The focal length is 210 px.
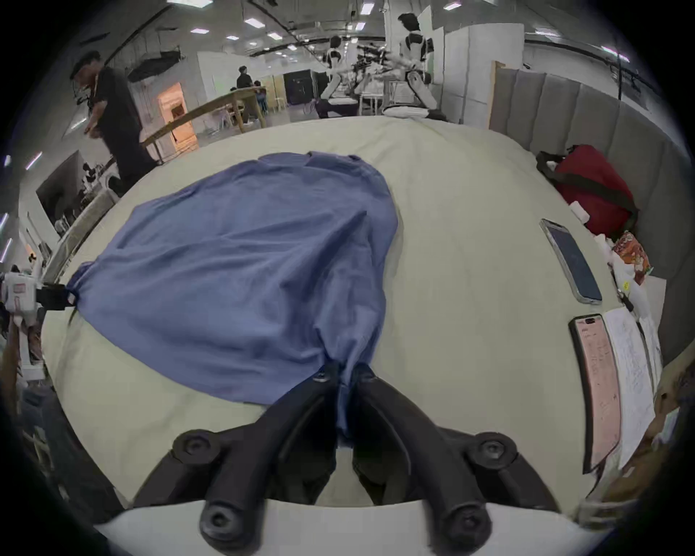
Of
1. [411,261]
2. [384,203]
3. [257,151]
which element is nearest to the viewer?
[411,261]

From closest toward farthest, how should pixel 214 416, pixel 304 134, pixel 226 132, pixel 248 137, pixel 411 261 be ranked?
pixel 214 416 < pixel 411 261 < pixel 304 134 < pixel 248 137 < pixel 226 132

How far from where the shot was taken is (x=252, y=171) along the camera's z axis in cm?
29.2

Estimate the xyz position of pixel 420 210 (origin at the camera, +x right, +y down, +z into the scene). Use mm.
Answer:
(83, -78, 219)

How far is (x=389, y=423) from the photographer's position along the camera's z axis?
0.201 ft

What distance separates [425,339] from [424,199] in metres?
0.178

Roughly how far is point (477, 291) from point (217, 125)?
290.12 inches

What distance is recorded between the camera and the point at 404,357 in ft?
0.413

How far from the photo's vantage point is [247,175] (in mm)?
293

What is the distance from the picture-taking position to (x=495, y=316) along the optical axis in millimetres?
137

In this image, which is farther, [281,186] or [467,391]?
[281,186]

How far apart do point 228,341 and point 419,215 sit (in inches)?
8.63

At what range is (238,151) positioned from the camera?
474mm

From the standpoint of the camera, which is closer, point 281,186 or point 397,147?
point 281,186

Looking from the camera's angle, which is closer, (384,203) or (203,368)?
(203,368)

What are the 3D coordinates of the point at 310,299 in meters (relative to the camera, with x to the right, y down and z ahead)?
(-0.027, 0.015, 0.149)

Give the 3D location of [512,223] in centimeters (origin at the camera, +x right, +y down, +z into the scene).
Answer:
(21.5, -7.1, 20.6)

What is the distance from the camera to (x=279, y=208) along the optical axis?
213 millimetres

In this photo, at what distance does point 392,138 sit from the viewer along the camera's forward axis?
1.364ft

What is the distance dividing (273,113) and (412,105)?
499.8 cm

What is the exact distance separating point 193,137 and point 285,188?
7.760 metres

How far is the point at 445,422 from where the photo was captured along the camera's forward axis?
98 mm

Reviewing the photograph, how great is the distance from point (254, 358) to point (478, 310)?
0.559ft
